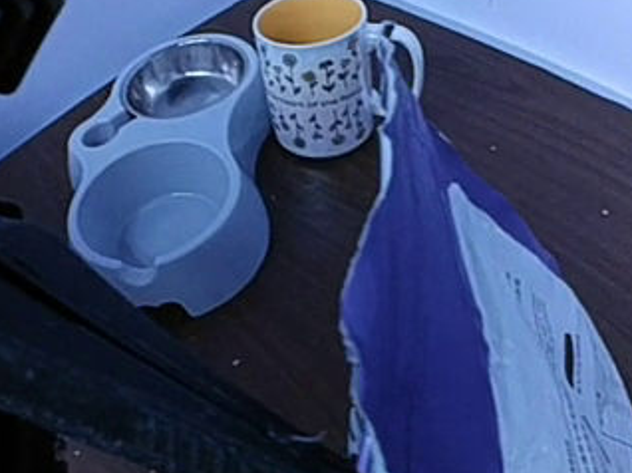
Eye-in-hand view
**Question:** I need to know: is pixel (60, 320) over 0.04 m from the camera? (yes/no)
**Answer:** yes

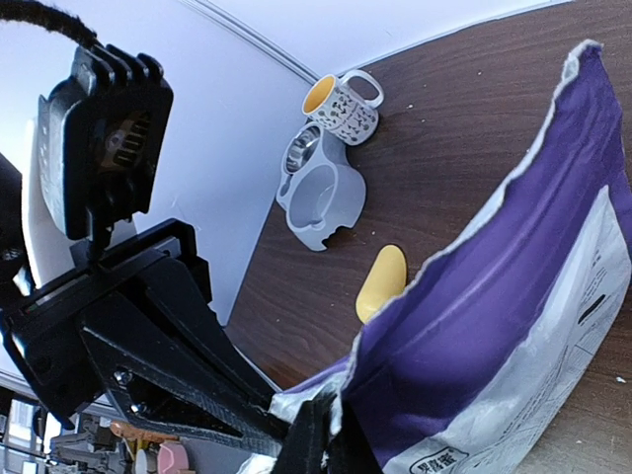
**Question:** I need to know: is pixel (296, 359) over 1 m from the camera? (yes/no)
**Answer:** no

